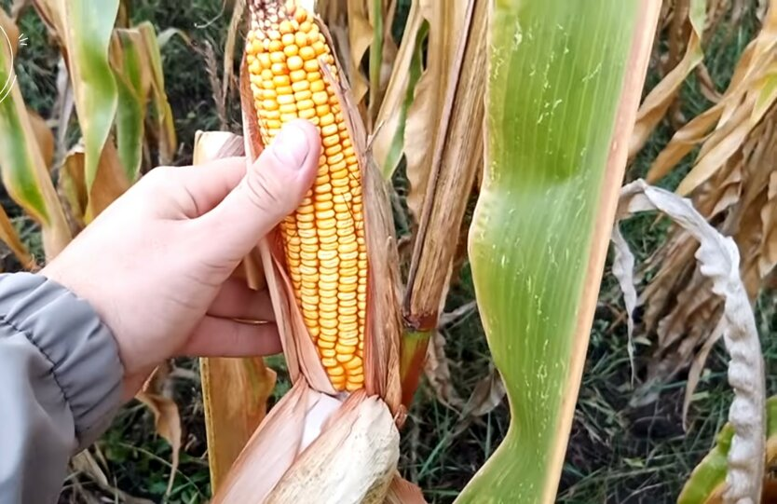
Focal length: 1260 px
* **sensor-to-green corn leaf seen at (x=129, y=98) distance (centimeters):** 90
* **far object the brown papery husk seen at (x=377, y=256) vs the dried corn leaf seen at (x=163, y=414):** dried corn leaf
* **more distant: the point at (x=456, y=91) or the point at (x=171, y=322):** point at (x=171, y=322)
